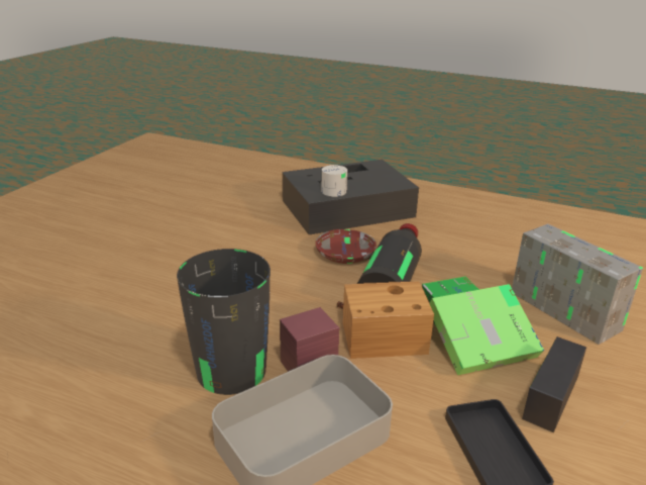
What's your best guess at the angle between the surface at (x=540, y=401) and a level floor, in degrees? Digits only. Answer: 90
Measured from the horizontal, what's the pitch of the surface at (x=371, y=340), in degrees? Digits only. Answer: 90
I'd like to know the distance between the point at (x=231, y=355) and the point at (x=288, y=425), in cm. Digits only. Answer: 8.8
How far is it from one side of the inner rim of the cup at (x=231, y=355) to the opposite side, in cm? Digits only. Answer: 9.0
